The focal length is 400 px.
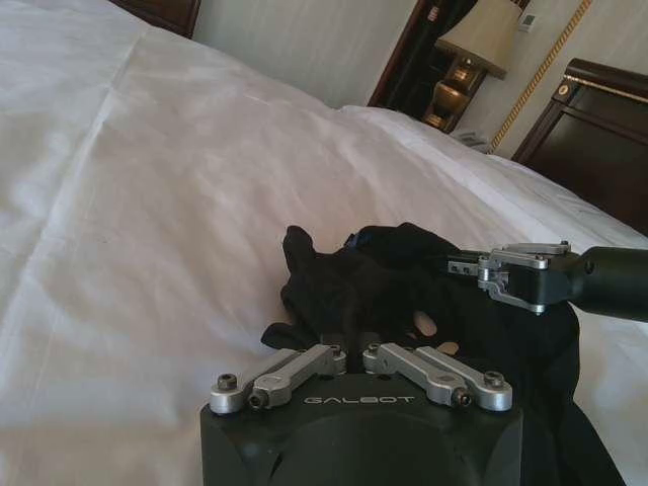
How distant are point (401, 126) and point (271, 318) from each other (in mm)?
1190

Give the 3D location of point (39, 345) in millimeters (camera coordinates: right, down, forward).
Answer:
(-126, 43, 174)

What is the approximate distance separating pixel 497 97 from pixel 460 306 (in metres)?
2.355

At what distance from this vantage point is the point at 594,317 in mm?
587

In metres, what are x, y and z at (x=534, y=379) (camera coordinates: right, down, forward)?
(0.149, 0.094, 0.284)

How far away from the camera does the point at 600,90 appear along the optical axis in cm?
175.9

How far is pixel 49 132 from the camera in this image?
1.104ft

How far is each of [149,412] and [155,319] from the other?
5.6 cm

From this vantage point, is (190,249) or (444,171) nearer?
(190,249)

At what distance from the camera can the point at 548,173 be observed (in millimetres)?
1915

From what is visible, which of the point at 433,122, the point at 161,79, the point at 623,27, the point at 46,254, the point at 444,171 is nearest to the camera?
the point at 46,254

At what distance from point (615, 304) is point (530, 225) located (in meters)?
0.633

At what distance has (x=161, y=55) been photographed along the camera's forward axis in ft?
2.448

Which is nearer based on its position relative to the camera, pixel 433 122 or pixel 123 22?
pixel 123 22

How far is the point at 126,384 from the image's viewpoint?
0.589 feet

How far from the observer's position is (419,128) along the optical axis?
55.65 inches

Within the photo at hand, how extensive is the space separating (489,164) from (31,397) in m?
1.229

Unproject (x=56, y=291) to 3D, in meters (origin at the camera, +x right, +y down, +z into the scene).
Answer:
(-0.137, 0.022, 0.201)

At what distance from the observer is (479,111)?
2397 millimetres

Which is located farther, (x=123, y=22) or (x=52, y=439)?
(x=123, y=22)

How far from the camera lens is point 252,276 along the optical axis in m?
0.297

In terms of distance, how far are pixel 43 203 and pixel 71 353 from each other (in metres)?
0.128

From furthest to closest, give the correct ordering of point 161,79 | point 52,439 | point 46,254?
1. point 161,79
2. point 46,254
3. point 52,439
